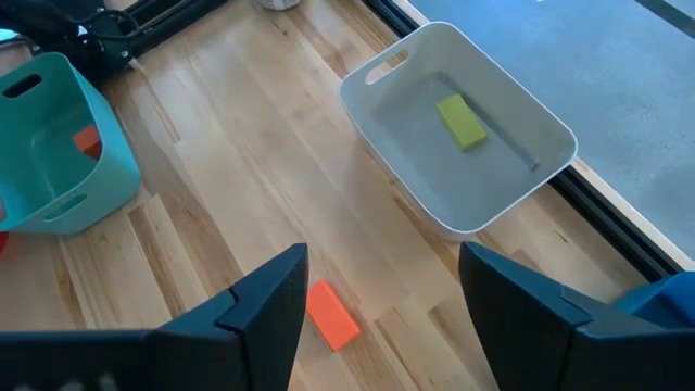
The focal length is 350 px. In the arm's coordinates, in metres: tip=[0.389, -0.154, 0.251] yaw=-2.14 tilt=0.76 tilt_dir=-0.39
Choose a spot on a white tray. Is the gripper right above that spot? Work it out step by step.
White tray: at (424, 154)
Going straight down, the gripper lands at: (408, 313)
Offset right in the picture ≈ 0.025 m
Offset up in the picture ≈ 0.170 m
Picture right, in the arm's axes = (cos(yaw), sin(yaw)) = (cos(-2.14), sin(-2.14)) = (-0.539, -0.842)
Picture up, in the arm's axes = (-sin(yaw), cos(yaw)) = (0.842, -0.539)
Move = offset right · picture right + offset up · picture up = 0.025 · (-0.539, -0.842) + 0.170 · (0.842, -0.539) = (0.130, -0.113) m
Target = tip + move = (0.389, -0.154) + (0.130, -0.113) = (0.519, -0.267) m
Length of the move = √(0.130² + (-0.113)²) = 0.172 m
Lined up (within 0.02 m)? 0.172 ≥ 0.02, so no
